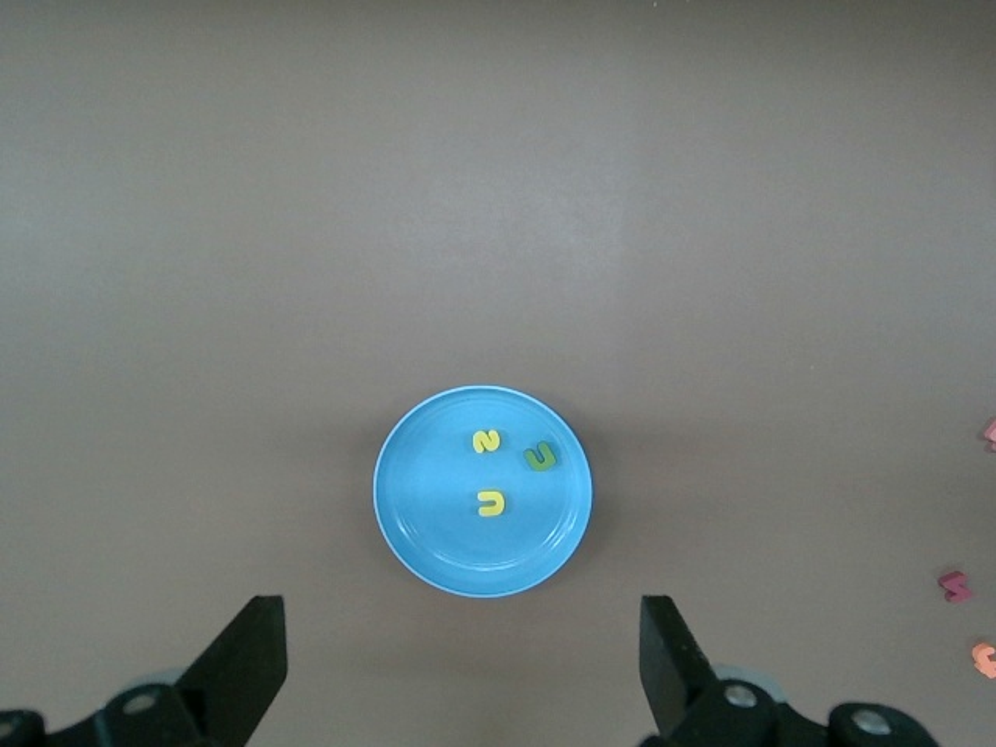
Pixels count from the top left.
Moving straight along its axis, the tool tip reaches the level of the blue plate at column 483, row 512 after 0.390m.
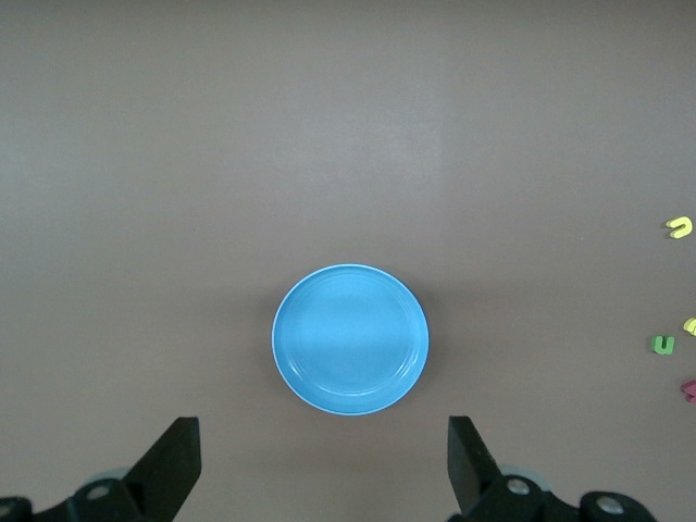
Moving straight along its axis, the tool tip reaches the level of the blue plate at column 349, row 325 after 0.381m.
